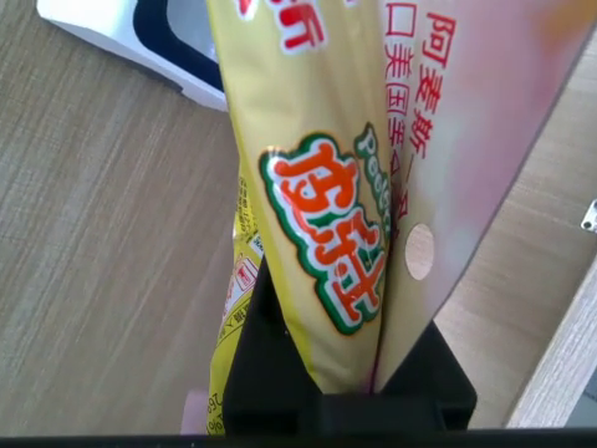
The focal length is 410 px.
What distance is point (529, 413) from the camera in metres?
0.252

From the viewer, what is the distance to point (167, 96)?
0.813 ft

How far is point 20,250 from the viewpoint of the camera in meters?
0.225

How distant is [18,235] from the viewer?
221mm

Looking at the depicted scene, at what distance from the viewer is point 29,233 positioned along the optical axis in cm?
22.4

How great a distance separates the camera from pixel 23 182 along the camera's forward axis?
8.32 inches
